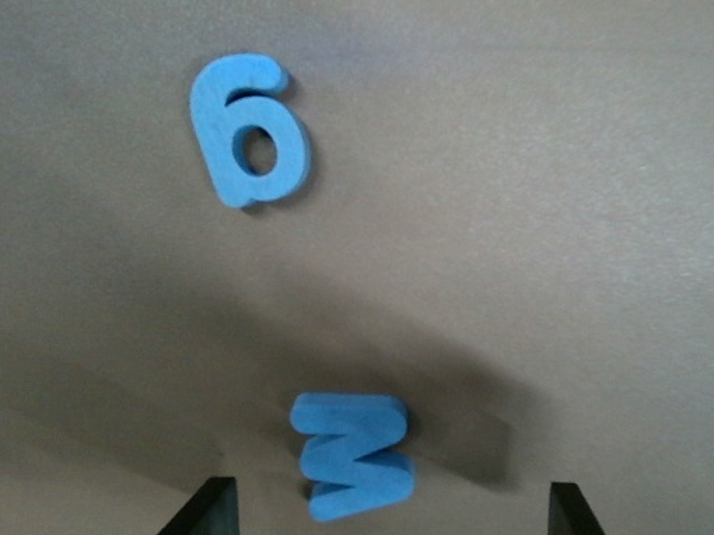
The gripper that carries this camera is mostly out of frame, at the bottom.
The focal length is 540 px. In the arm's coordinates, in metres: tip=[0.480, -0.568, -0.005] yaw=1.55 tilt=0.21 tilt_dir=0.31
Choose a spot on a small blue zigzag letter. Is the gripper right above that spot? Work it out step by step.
Small blue zigzag letter: at (352, 455)
Spot straight below the gripper: (394, 506)
Error right in the image ≈ -0.011 m
Error up in the image ≈ 0.024 m
Image right, in the arm's axes = (cos(yaw), sin(yaw)) = (cos(1.55), sin(1.55)) = (0.021, 1.000)
Image up, in the arm's axes = (-sin(yaw), cos(yaw)) = (-1.000, 0.021)
Move = error right × image right + error up × image up = -0.011 × (0.021, 1.000) + 0.024 × (-1.000, 0.021) = (-0.024, -0.010) m
Goal = tip + move = (0.480, -0.568) + (-0.024, -0.010) = (0.456, -0.578) m
Length of the move = √((-0.024)² + (-0.010)²) = 0.026 m
Lined up (within 0.02 m)? 0.026 ≥ 0.02, so no
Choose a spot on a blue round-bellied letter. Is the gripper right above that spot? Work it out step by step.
Blue round-bellied letter: at (249, 130)
Spot straight below the gripper: (394, 506)
Error right in the image ≈ -0.030 m
Error up in the image ≈ 0.110 m
Image right, in the arm's axes = (cos(yaw), sin(yaw)) = (cos(1.55), sin(1.55)) = (0.021, 1.000)
Image up, in the arm's axes = (-sin(yaw), cos(yaw)) = (-1.000, 0.021)
Move = error right × image right + error up × image up = -0.030 × (0.021, 1.000) + 0.110 × (-1.000, 0.021) = (-0.111, -0.028) m
Goal = tip + move = (0.480, -0.568) + (-0.111, -0.028) = (0.369, -0.596) m
Length of the move = √((-0.111)² + (-0.028)²) = 0.114 m
Lined up (within 0.02 m)? 0.114 ≥ 0.02, so no
